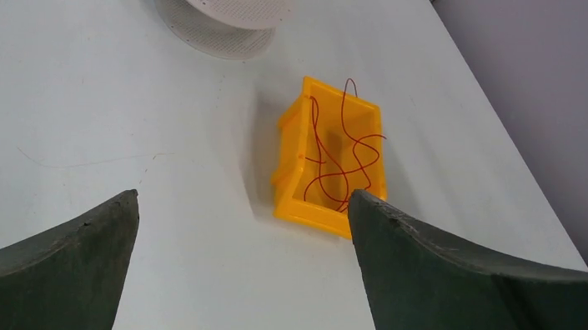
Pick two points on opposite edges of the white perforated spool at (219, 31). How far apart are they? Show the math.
Actual size ≈ 17.2 cm
Edges: (155, 1), (260, 51)
Size in pixels = √((260 - 155)² + (51 - 1)²) = 116 px
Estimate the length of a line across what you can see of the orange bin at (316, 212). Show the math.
Actual size ≈ 13.1 cm
Edges: (281, 144), (384, 174)
Size in pixels = √((384 - 281)² + (174 - 144)²) = 107 px
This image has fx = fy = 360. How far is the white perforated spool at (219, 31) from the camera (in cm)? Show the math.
Distance = focal length × actual size / size in pixels = 360 × 17.2 / 116 = 53.4 cm
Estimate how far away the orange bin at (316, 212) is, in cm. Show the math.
Distance = focal length × actual size / size in pixels = 360 × 13.1 / 107 = 44.1 cm
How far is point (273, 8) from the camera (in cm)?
51.7
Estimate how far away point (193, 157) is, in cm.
43.3
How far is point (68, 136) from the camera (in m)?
0.386
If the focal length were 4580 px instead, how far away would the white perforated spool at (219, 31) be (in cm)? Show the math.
Distance = focal length × actual size / size in pixels = 4580 × 17.2 / 116 = 679.1 cm
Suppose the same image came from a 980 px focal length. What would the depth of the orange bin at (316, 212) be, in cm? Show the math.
Distance = focal length × actual size / size in pixels = 980 × 13.1 / 107 = 120.0 cm
